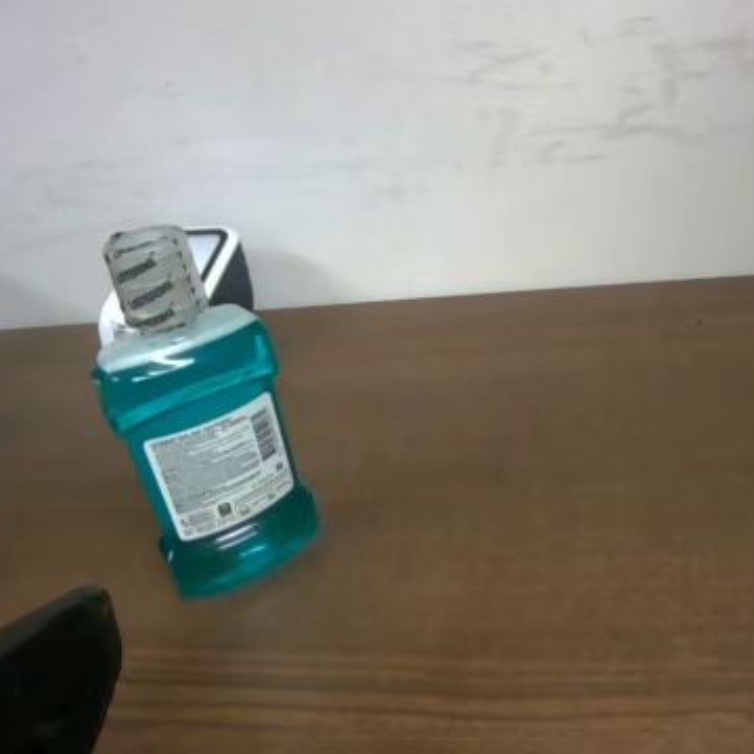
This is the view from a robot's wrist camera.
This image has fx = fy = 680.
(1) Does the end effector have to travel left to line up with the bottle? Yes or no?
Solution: yes
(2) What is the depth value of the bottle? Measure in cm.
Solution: 27.9 cm
